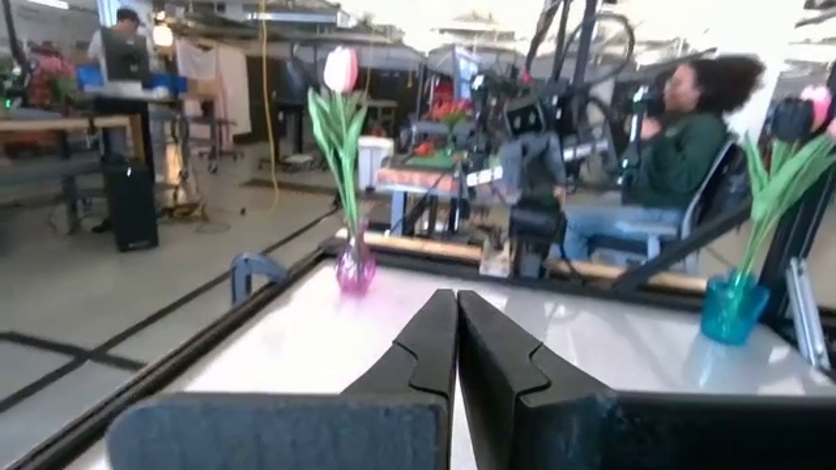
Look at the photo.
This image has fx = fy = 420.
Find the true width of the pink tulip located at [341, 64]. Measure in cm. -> 3.9 centimetres
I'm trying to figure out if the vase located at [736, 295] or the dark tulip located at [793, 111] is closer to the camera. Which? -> The dark tulip
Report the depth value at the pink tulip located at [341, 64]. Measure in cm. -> 48.6 centimetres
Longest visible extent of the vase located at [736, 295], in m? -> 0.098 metres
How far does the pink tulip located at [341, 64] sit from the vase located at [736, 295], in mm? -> 586 millimetres
